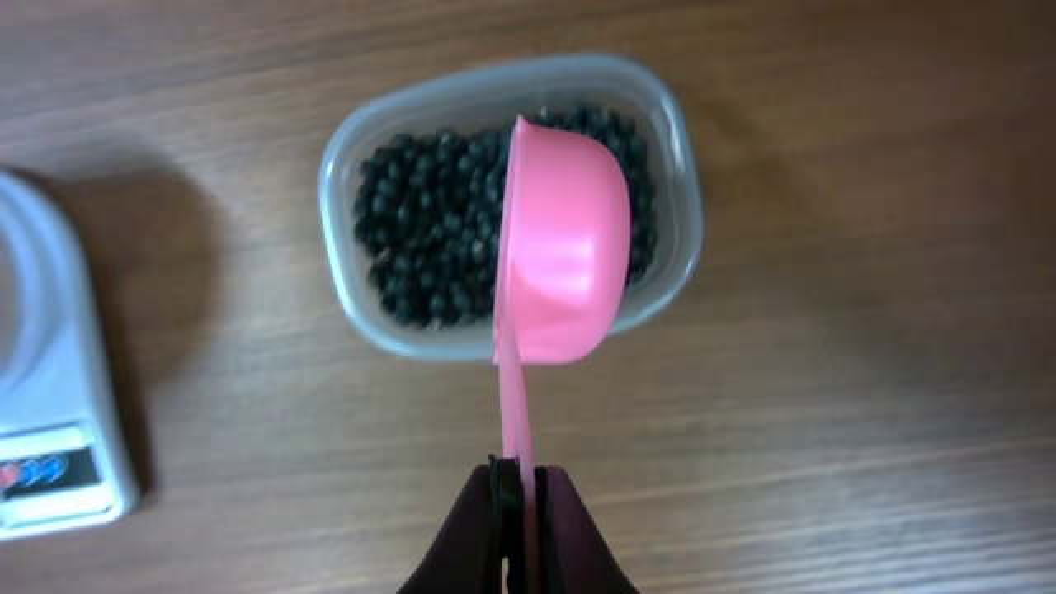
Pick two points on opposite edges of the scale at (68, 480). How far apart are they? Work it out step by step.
Actual size: about 17.3 cm
Edge pixels: (69, 228), (69, 528)
Apparent size = 528 - 228 = 300 px
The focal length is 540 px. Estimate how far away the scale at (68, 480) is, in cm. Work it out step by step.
Distance from the camera = focal length * actual size / apparent size = 540 * 17.3 / 300 = 31.1 cm
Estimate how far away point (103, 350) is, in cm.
31.2
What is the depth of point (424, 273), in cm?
25.0
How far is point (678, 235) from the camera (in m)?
0.225
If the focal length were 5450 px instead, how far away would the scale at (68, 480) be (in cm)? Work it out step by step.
Distance from the camera = focal length * actual size / apparent size = 5450 * 17.3 / 300 = 314.3 cm
